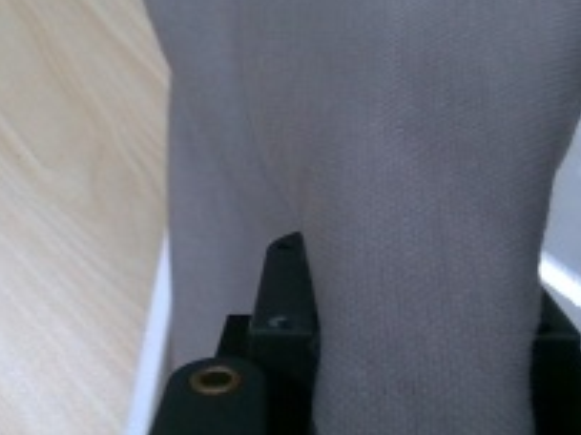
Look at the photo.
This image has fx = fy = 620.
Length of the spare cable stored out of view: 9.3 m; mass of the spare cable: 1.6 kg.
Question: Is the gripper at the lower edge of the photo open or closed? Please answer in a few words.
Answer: The gripper is open.

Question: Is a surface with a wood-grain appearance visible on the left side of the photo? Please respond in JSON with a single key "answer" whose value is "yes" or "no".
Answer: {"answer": "yes"}

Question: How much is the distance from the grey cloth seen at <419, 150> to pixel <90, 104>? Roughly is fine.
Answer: Best guess: 222 mm.

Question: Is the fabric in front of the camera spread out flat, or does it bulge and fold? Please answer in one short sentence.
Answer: The fabric bulges and folds rather than lying flat.

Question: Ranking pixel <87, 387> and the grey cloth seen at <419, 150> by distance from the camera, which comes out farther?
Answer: Pixel <87, 387> lies farther out.

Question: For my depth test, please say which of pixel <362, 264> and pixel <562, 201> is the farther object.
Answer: Pixel <562, 201>, I'd say.

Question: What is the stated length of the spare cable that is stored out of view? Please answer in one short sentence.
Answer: The spare cable is 9.3 m long.

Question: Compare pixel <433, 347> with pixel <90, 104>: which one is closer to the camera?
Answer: Pixel <433, 347>.

